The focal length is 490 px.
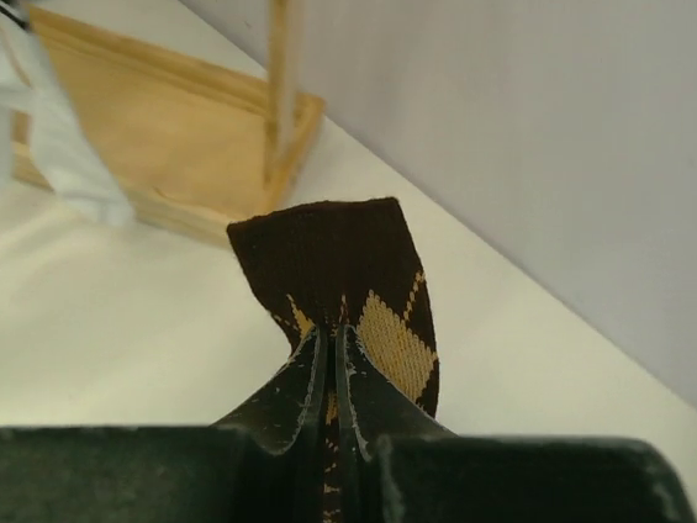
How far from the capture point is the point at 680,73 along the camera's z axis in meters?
0.39

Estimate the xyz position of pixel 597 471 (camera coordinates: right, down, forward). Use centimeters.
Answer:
(1.7, 1.4, 3.2)

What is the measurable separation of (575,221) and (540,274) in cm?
9.6

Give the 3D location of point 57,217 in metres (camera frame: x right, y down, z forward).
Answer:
(-0.330, -0.050, 0.543)

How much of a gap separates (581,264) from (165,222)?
47.4 centimetres

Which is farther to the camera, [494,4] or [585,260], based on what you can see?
[585,260]

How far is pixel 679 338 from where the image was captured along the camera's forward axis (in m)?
0.52

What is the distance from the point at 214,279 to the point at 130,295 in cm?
8.8

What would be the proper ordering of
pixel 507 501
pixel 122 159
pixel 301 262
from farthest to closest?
1. pixel 122 159
2. pixel 301 262
3. pixel 507 501

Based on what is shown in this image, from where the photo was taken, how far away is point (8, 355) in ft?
1.48

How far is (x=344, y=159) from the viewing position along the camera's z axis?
0.67 meters

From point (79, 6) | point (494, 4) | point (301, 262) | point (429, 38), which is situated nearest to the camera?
point (301, 262)

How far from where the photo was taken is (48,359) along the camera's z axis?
45.6cm

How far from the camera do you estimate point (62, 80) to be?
65.0 centimetres

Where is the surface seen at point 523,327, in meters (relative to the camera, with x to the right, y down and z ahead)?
(0.207, 0.078, 0.570)

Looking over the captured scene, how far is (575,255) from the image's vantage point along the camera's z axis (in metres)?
0.55

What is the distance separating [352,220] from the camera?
0.488 feet

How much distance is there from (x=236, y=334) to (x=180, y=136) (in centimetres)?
29.2

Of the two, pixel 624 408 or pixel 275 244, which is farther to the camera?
pixel 624 408

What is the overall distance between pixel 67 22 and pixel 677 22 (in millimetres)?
704

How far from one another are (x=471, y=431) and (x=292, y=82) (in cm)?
39.7

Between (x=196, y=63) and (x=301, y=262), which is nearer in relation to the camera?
(x=301, y=262)

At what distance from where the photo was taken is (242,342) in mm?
500
